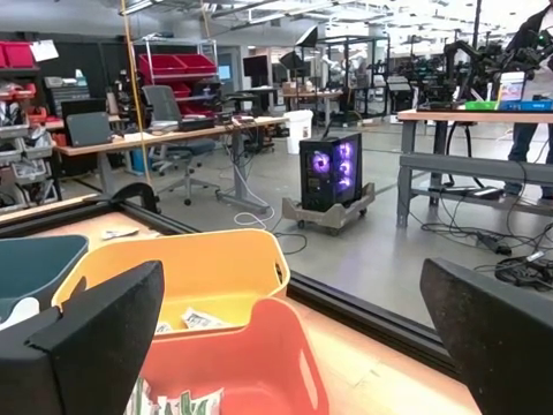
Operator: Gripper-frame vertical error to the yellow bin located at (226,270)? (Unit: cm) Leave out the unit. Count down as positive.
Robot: 17.0
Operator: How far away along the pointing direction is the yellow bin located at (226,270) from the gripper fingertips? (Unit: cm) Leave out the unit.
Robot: 29.4
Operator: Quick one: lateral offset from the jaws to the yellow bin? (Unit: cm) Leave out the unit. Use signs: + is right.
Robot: -4.5
